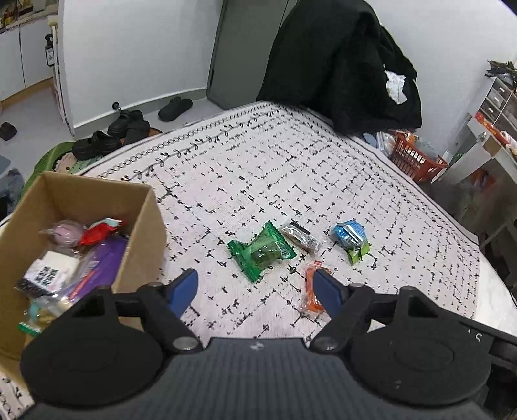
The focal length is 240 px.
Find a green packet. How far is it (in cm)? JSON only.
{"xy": [262, 250], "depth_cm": 25.8}
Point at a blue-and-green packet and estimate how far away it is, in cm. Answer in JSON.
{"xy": [350, 235], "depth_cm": 30.2}
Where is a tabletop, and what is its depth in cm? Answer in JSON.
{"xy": [290, 168], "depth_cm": 40.0}
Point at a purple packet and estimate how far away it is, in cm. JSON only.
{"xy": [106, 258], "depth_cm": 19.4}
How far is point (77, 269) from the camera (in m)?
0.185
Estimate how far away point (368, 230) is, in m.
0.349
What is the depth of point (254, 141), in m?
0.434
